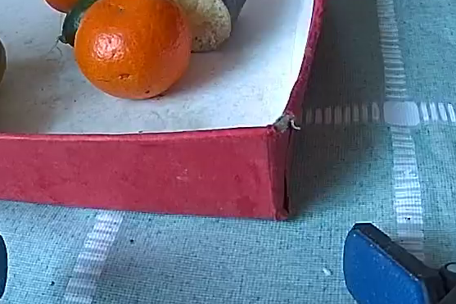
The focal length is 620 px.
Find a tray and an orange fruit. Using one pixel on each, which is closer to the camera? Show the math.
Tray: at (207, 146), depth: about 16.0 cm
Orange fruit: at (134, 38), depth: about 21.6 cm
Compare the depths: 16.0 < 21.6
Closer to the camera: tray
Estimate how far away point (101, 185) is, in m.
0.18
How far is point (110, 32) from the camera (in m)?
0.22
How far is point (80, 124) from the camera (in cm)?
22.7
